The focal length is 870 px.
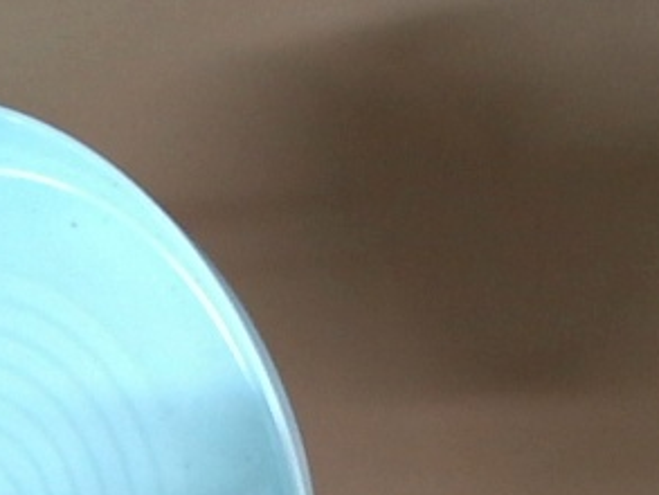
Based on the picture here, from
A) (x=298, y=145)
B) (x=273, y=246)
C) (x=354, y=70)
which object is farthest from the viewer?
(x=273, y=246)

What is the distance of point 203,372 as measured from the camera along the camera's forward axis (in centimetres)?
16.8

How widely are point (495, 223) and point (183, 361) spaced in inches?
10.69

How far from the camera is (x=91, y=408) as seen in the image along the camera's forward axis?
0.177 metres

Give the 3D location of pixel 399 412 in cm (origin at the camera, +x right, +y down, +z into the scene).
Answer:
(3.9, 9.2, 48.3)

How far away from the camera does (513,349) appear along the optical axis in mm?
441

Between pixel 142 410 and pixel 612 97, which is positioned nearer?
pixel 142 410

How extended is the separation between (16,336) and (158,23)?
28.6 cm

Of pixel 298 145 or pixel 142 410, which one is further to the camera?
pixel 298 145

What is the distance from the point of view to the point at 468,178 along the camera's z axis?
16.18 inches

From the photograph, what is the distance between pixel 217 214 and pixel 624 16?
22.8 centimetres

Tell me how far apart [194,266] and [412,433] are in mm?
348

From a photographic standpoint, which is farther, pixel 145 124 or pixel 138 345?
pixel 145 124

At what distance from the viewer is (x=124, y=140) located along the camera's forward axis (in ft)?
1.542

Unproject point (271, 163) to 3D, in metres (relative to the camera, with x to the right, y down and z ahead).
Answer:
(-0.029, -0.042, 0.445)

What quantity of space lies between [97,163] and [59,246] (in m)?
0.024

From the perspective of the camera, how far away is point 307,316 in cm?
47.7

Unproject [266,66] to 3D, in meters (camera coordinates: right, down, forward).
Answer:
(-0.030, -0.087, 0.424)

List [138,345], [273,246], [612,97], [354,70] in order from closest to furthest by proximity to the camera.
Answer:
[138,345], [612,97], [354,70], [273,246]

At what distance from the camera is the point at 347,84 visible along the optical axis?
413mm

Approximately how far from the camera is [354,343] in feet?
1.553

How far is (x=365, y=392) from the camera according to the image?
19.09 inches

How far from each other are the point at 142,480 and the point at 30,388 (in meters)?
0.030
